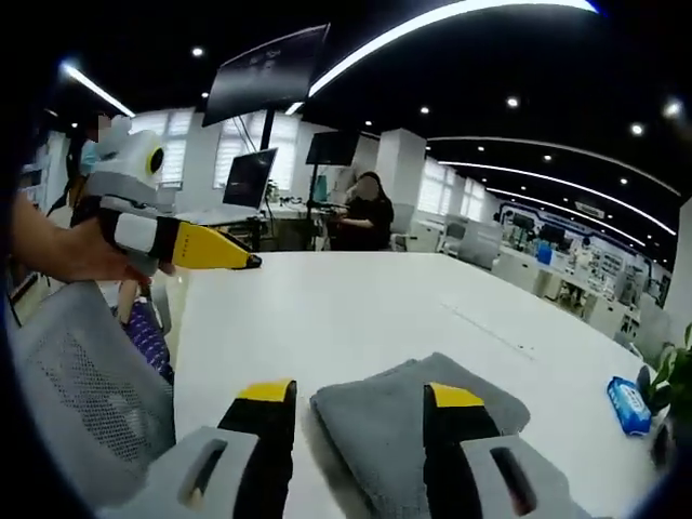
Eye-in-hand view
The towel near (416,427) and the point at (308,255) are 0.66m apart.
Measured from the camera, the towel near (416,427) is 0.17m away.
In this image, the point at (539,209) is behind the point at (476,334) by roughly 4.21m.
